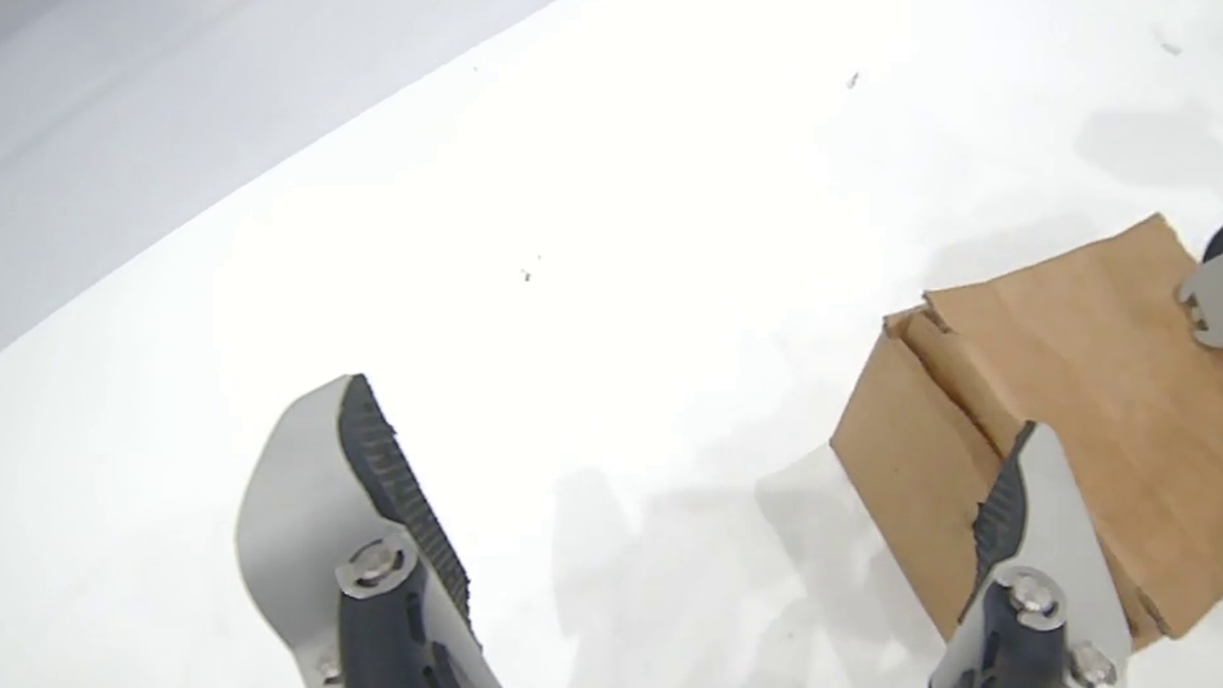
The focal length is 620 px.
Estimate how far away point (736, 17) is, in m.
0.308
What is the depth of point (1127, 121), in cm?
27.1
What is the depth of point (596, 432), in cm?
22.5
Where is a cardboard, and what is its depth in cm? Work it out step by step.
Location: (1208, 463)
Edges: (953, 289), (1204, 613)
Size in the image = sqrt((1204 - 953)**2 + (613 - 289)**2) = 410 px
Actual size ~ 8.4 cm
Distance from the camera = focal length * actual size / size in the image = 620 * 8.4 / 410 = 12.7 cm
